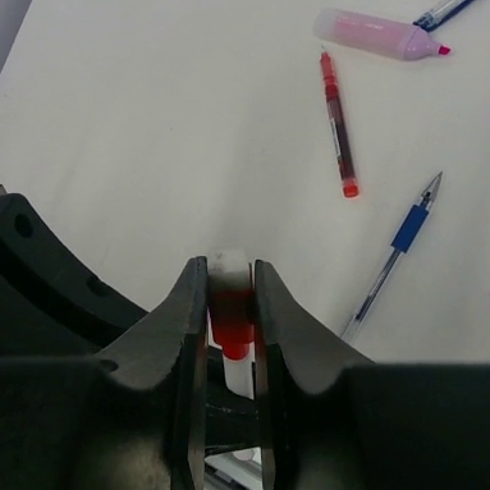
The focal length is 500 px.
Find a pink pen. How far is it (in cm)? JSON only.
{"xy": [393, 39], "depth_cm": 34.2}
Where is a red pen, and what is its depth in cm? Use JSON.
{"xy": [330, 83], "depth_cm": 36.0}
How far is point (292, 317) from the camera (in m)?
0.100
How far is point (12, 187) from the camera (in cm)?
52.7
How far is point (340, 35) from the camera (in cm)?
36.9
